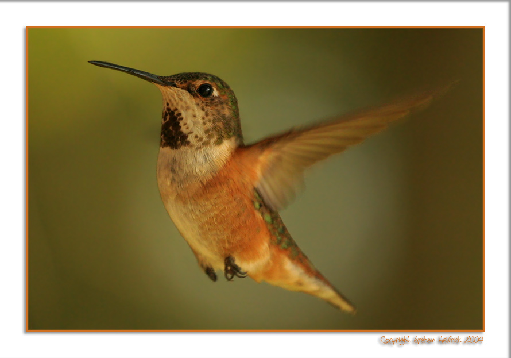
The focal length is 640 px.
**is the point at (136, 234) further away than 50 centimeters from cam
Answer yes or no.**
no

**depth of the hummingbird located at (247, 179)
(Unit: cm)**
roughly 14.3 centimeters

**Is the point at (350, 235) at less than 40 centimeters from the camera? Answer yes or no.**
yes

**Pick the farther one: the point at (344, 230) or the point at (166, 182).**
the point at (344, 230)

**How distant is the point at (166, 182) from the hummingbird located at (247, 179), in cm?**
roughly 1.8 centimeters

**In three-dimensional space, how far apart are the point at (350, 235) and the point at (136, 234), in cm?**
roughly 6.7 centimeters

